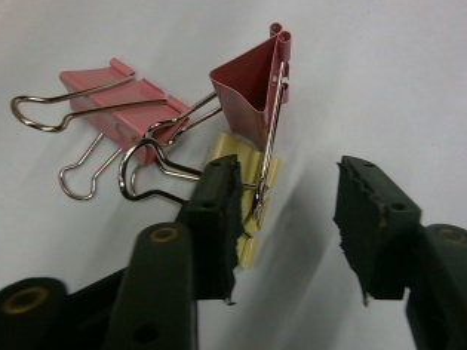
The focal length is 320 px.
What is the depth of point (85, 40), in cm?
14.6
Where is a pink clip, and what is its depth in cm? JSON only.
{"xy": [245, 79], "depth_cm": 9.7}
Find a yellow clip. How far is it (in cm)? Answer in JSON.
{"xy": [227, 146], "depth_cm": 10.8}
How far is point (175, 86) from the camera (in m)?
0.138
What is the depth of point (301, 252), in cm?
12.0
